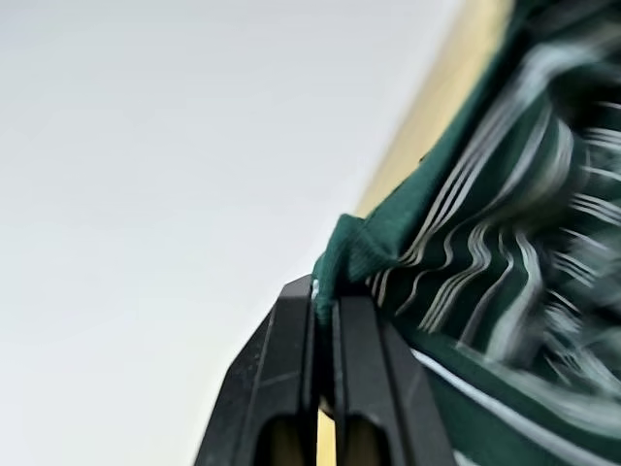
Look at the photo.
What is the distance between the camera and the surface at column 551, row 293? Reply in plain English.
Measured from the camera, the surface at column 551, row 293 is 17.6 cm away.
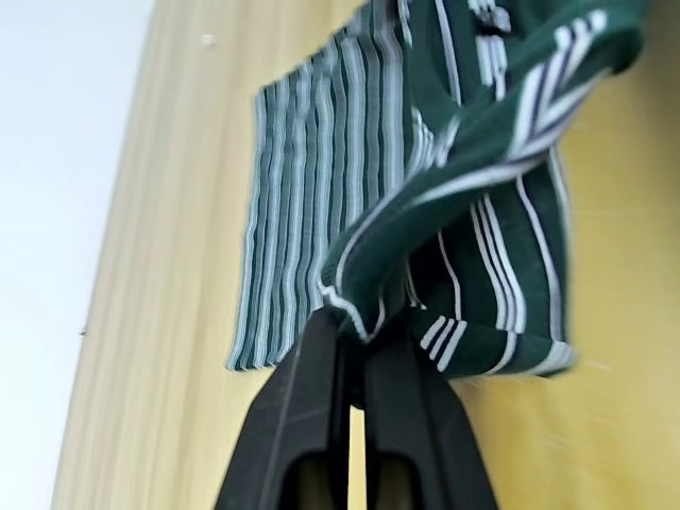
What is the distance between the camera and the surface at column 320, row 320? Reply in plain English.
Measured from the camera, the surface at column 320, row 320 is 7.4 cm away.
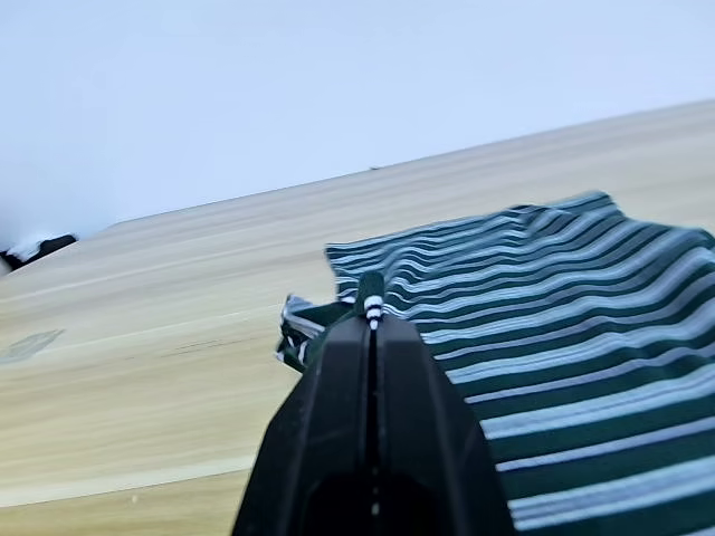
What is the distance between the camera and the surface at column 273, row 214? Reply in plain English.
Measured from the camera, the surface at column 273, row 214 is 54.7 cm away.
